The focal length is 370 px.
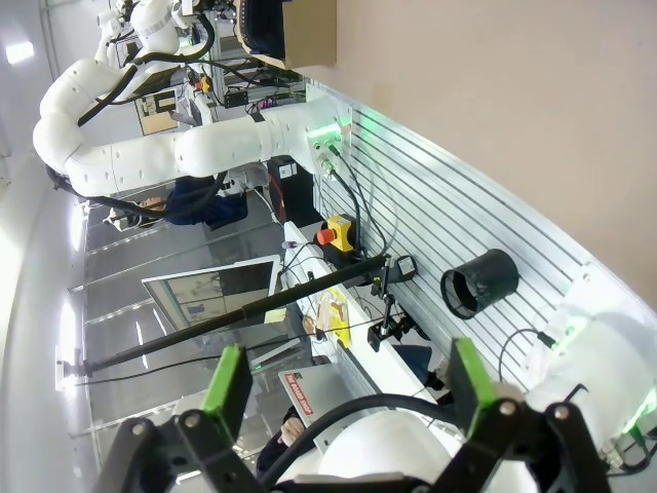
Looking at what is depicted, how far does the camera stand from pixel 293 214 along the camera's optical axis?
2.421m

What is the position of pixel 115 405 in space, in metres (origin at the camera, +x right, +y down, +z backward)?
(-1.838, 1.303, -2.624)

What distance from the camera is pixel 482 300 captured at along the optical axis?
0.497 m

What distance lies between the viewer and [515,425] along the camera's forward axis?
0.274ft

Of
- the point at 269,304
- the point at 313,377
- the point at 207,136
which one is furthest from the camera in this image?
the point at 313,377

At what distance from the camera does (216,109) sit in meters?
2.213

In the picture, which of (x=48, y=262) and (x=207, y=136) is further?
(x=48, y=262)

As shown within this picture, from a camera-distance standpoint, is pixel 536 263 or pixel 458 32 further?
pixel 536 263

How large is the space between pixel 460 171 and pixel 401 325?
408 mm

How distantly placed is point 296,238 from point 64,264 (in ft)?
11.485

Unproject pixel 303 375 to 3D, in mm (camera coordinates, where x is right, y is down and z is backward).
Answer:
(-82, 391, -1142)

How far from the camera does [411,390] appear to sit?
750mm

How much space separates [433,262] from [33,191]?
4063mm

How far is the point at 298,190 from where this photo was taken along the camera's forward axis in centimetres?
235.6

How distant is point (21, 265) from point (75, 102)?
2.728 metres

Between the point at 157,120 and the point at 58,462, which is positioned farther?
the point at 157,120

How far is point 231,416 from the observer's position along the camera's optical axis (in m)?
0.107

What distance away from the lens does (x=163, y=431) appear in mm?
93

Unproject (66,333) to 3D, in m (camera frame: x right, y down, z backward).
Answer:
(-2.295, 0.693, -2.601)

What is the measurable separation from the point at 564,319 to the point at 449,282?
18.8 cm

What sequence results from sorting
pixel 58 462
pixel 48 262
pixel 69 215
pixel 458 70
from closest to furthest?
1. pixel 458 70
2. pixel 58 462
3. pixel 48 262
4. pixel 69 215

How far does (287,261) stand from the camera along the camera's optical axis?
1213mm

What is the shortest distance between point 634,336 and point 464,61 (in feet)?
1.224
